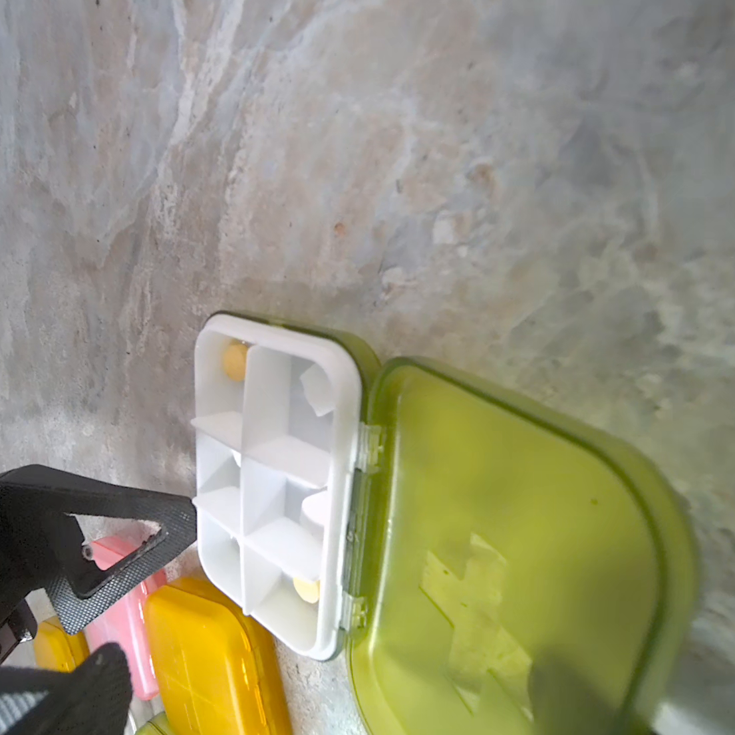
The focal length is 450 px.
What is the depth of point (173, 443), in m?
0.204
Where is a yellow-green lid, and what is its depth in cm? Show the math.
Location: (522, 581)
Edges: (351, 565), (695, 597)
Span in the image = √((695 − 351)² + (597 − 565)²) = 345 px
Physical span ≈ 7.9 cm
Distance from the camera = focal length × physical span / span in the image = 450 × 7.9 / 345 = 10.3 cm
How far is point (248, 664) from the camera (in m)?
0.172
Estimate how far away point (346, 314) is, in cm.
12.8
